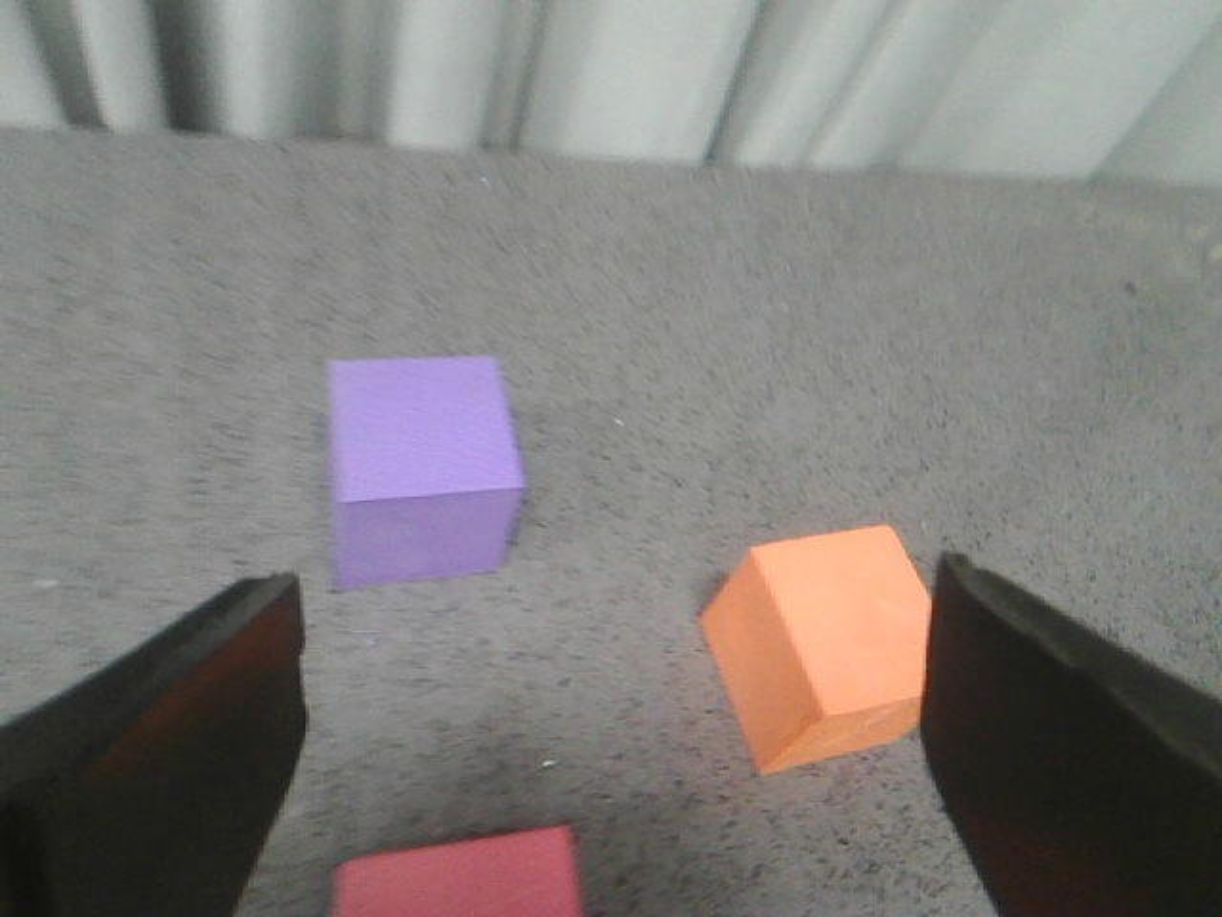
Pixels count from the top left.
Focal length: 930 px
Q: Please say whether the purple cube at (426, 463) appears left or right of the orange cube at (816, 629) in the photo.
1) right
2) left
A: 2
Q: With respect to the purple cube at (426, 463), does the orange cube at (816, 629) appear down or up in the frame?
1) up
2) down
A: 2
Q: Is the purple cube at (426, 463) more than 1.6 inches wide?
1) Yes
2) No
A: 1
